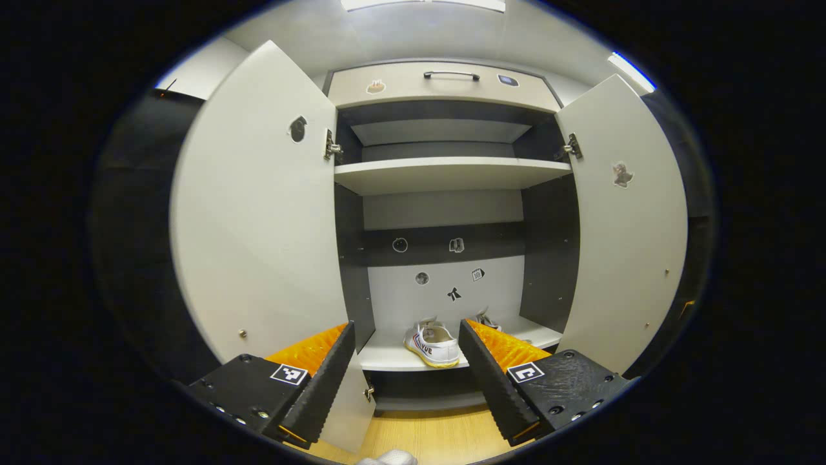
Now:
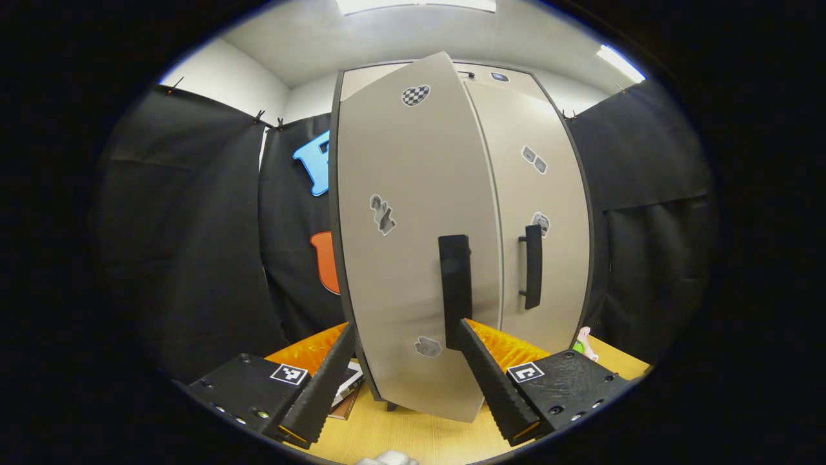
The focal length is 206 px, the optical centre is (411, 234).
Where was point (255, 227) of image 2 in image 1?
hidden
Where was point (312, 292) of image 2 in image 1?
hidden
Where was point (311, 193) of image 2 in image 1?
hidden
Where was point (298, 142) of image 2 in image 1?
hidden
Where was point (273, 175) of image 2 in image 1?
hidden
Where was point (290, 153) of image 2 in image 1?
hidden
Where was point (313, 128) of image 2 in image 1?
hidden
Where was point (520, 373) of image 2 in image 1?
on the gripper
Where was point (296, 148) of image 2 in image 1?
hidden
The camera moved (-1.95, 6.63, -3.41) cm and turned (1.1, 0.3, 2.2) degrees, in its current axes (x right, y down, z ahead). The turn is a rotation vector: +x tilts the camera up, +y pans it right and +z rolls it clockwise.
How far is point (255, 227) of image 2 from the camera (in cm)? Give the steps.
Match in image 1: hidden, so can't triangulate
Depth by eye ≈ 70.4 cm
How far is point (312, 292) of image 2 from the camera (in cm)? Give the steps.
Match in image 1: hidden, so can't triangulate
Depth by eye ≈ 79.3 cm
